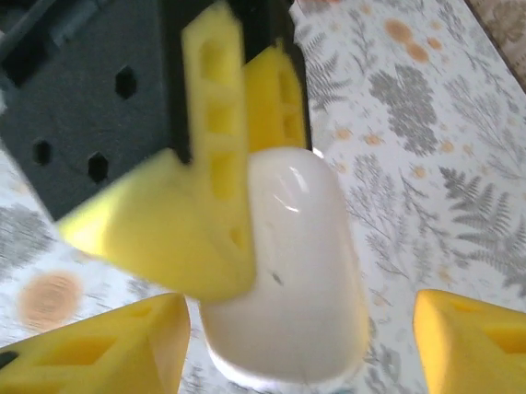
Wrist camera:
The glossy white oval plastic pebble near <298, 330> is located 0.011 m from the end effector's fingertips.
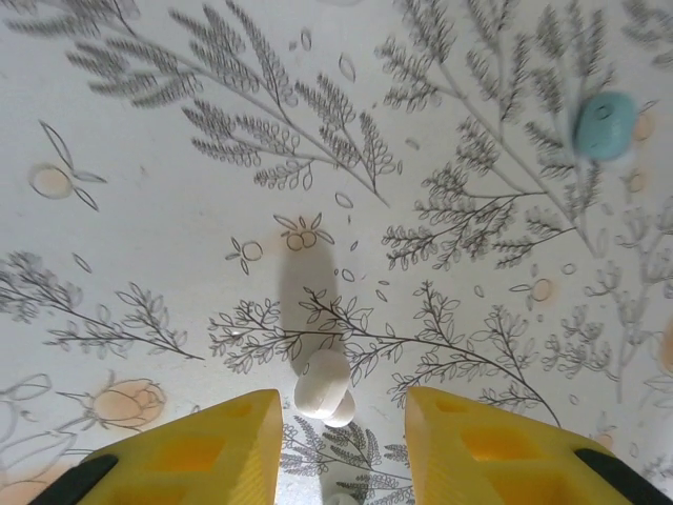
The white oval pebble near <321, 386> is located 0.031 m from the end effector's fingertips.
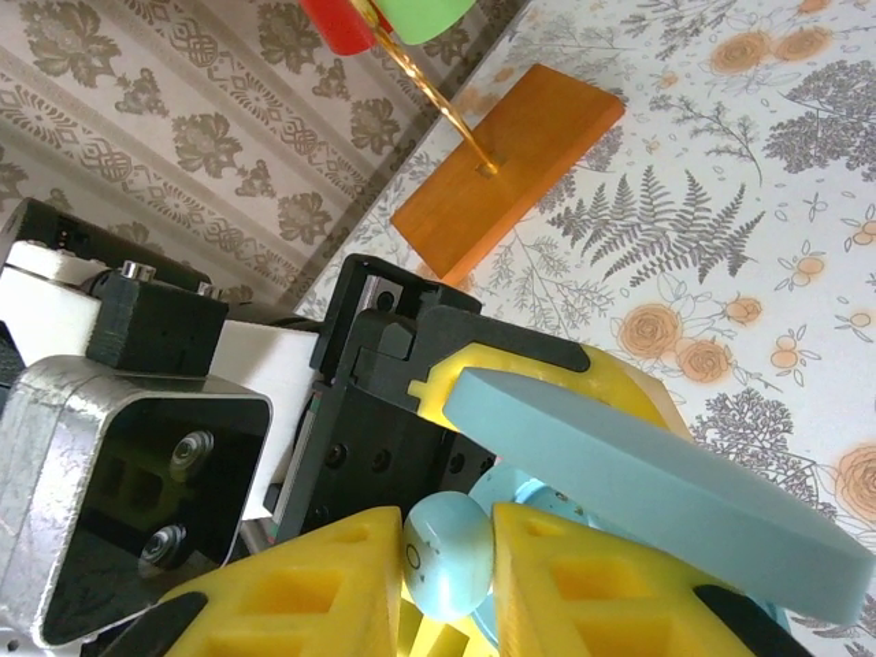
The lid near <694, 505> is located 0.049 m from the end effector's fingertips.
